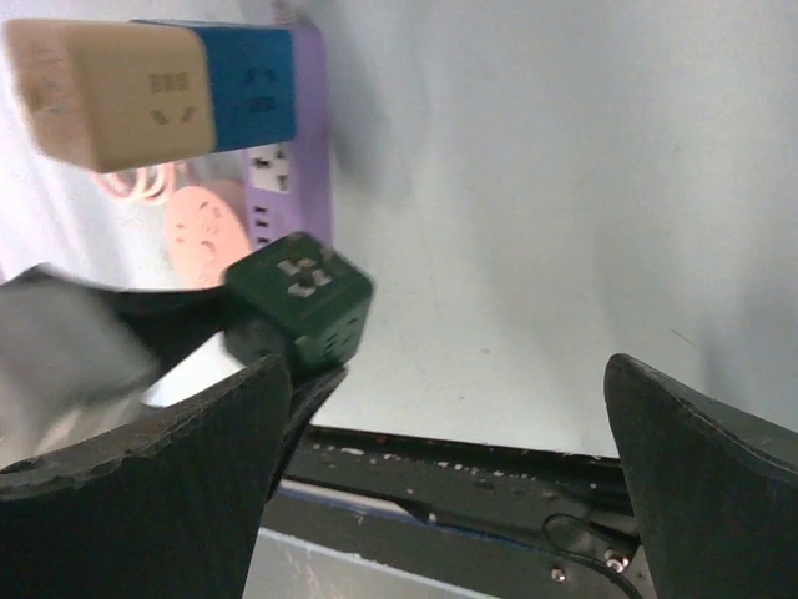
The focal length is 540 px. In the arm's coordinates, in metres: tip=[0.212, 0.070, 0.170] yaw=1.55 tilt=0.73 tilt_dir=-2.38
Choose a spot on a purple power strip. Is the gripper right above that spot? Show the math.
Purple power strip: pixel (286, 167)
Spot straight below the gripper: (614, 231)
Offset right in the picture ≈ -0.196 m
Offset up in the picture ≈ 0.024 m
Picture right, in the arm's axes = (cos(yaw), sin(yaw)) = (cos(1.55), sin(1.55)) = (0.021, 1.000)
Picture up, in the arm's axes = (-sin(yaw), cos(yaw)) = (-1.000, 0.021)
Move = offset right * picture right + offset up * picture up = -0.196 * (0.021, 1.000) + 0.024 * (-1.000, 0.021) = (-0.028, -0.195) m
Goal = tip + move = (0.212, 0.070) + (-0.028, -0.195) = (0.184, -0.125) m
Distance to move = sqrt((-0.028)^2 + (-0.195)^2) = 0.197 m
Lined up (within 0.02 m)? 0.197 >= 0.02, so no
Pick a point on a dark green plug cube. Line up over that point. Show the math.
Dark green plug cube: pixel (301, 293)
Spot straight below the gripper: (614, 231)
Offset right in the picture ≈ -0.110 m
Offset up in the picture ≈ -0.018 m
Picture right, in the arm's axes = (cos(yaw), sin(yaw)) = (cos(1.55), sin(1.55)) = (0.021, 1.000)
Picture up, in the arm's axes = (-sin(yaw), cos(yaw)) = (-1.000, 0.021)
Move = offset right * picture right + offset up * picture up = -0.110 * (0.021, 1.000) + (-0.018) * (-1.000, 0.021) = (0.016, -0.110) m
Goal = tip + move = (0.212, 0.070) + (0.016, -0.110) = (0.228, -0.040) m
Distance to move = sqrt(0.016^2 + (-0.110)^2) = 0.111 m
Already lined up (within 0.02 m)? 0.111 >= 0.02, so no
